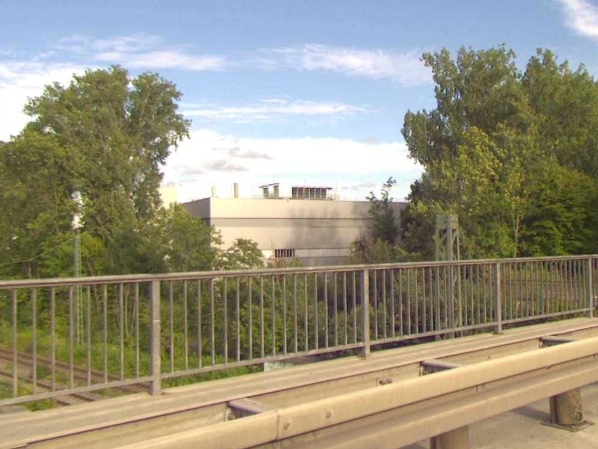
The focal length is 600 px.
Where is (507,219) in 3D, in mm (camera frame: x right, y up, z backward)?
(17393, 374, -48913)

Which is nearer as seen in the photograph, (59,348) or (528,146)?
(528,146)

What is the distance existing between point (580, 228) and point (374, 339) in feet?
79.4

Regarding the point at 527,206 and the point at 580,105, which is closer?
the point at 527,206

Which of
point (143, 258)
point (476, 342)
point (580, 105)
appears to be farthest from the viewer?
point (580, 105)

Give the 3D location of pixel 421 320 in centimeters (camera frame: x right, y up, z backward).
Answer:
(151, -114, -728)

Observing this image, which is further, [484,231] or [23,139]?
[23,139]

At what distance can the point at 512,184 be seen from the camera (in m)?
45.1

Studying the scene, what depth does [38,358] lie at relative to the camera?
5678cm

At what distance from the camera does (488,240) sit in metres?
47.6

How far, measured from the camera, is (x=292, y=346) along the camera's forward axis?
47.2 meters

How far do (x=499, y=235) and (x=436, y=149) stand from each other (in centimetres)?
2504

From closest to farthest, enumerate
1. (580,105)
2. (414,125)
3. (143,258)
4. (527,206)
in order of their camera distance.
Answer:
(527,206), (143,258), (580,105), (414,125)

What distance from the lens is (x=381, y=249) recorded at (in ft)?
211

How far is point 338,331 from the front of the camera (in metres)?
40.3

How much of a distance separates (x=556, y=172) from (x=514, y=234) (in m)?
7.35

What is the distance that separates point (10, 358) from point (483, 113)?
56.9 metres

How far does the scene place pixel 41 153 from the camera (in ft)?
257

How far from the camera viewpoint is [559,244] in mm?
50180

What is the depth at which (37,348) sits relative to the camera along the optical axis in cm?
6013

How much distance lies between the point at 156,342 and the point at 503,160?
3677 cm

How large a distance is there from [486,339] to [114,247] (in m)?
45.1

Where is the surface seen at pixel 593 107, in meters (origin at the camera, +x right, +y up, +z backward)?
(34.13, 12.98, -67.84)
